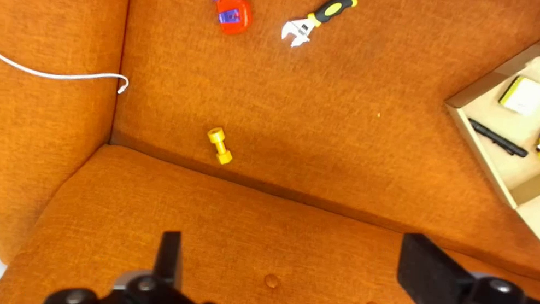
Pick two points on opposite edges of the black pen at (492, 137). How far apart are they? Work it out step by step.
Physical size ≈ 12.2 cm
Edge pixels: (470, 124), (524, 156)
Size in the image = √((524 − 470)² + (156 − 124)²) = 63 px
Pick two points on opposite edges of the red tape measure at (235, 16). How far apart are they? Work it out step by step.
Physical size ≈ 5.8 cm
Edge pixels: (217, 16), (251, 16)
Size in the image = 251 − 217 = 34 px
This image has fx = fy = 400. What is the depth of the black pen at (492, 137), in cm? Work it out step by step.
Distance from the camera = focal length × physical size / size in the image = 400 × 12.2 / 63 = 77.5 cm
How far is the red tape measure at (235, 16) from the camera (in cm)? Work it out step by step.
Distance from the camera = focal length × physical size / size in the image = 400 × 5.8 / 34 = 68.2 cm
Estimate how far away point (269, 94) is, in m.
0.77
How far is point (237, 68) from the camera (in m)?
0.76
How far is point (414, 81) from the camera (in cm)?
74.0
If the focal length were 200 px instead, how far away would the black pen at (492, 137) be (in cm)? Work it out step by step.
Distance from the camera = focal length × physical size / size in the image = 200 × 12.2 / 63 = 38.7 cm
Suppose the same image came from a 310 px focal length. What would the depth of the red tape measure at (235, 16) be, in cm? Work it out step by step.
Distance from the camera = focal length × physical size / size in the image = 310 × 5.8 / 34 = 52.9 cm
